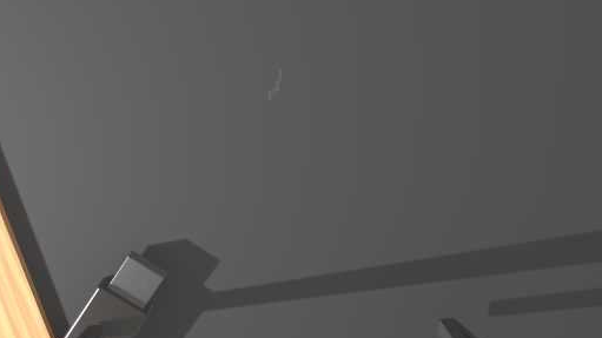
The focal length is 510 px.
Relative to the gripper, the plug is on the left.
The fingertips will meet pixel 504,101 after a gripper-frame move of 2.4 inches to the right, 2.5 inches up and 0.3 inches forward.
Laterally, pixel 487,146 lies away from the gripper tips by 2.3 inches to the right.
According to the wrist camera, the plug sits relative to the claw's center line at 0.2 inches up.
